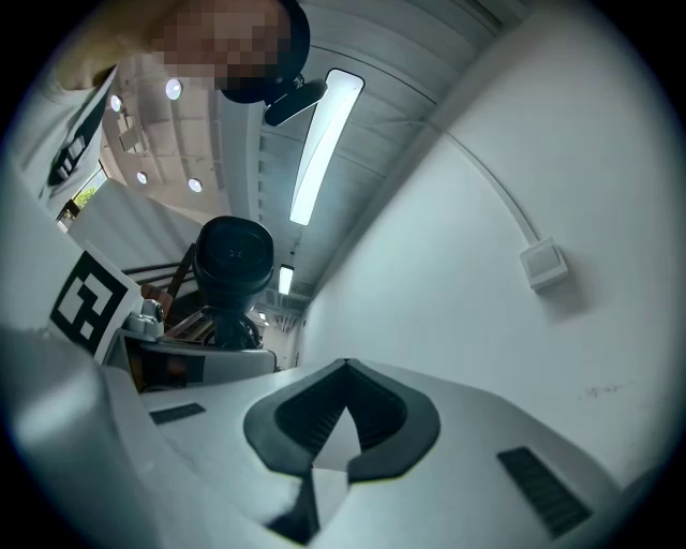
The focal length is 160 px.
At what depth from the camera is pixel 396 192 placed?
1002 millimetres

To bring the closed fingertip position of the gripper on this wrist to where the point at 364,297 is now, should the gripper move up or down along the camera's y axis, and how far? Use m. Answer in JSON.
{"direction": "down", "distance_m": 0.082}

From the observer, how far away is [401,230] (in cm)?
82.1

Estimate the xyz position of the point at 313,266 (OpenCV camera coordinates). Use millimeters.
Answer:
(-512, -153, 2540)

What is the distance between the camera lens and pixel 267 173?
1271 mm

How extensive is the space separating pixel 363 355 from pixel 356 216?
1.36 meters

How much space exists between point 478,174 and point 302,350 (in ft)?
8.94

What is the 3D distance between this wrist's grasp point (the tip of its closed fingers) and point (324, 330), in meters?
1.64

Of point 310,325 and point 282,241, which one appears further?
point 310,325

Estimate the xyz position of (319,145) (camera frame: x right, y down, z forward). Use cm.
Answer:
(-15.0, -76.3, 78.8)

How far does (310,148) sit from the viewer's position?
31.69 inches

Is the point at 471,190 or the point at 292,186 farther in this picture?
the point at 292,186

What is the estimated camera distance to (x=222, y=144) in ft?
2.76

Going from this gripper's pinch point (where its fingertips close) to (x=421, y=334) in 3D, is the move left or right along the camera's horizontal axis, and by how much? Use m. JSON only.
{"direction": "right", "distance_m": 0.264}

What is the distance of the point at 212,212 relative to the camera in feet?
6.92

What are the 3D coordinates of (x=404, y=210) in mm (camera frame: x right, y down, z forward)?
(328, -365, 839)

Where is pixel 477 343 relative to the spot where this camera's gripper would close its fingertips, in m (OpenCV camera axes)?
(0.331, 0.113, 0.210)

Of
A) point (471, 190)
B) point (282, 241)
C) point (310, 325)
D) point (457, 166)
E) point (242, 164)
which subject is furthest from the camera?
point (310, 325)

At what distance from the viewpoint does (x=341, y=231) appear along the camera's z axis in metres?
1.86

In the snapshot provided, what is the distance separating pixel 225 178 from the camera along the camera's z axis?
1.10 m

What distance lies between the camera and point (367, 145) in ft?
3.42

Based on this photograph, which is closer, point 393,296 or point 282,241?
point 393,296

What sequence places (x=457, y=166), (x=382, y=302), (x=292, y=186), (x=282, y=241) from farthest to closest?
(x=282, y=241) → (x=292, y=186) → (x=382, y=302) → (x=457, y=166)

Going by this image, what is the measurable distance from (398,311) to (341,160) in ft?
4.07

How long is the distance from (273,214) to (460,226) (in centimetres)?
181.4

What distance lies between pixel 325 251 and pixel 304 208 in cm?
102.7

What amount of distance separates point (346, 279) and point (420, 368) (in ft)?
3.50
